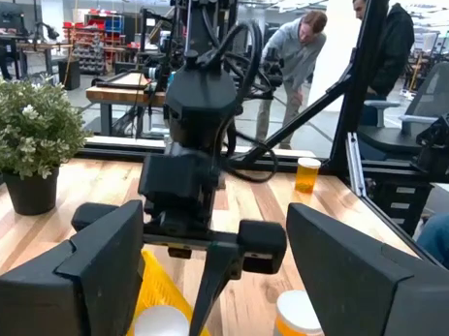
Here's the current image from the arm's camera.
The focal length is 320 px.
Q1. Down or up in the image: which way moves the gripper toward the yellow basket near (160,292)?
A1. down

Q2. In the camera view, which horizontal direction from the gripper is the yellow basket near (160,292) in?
A2. left

Q3. In the camera view, which horizontal direction from the white cap near (296,310) is the gripper in?
A3. left

Q4. Should the gripper move down or up in the image to stay away from the white cap near (296,310)?
A4. up

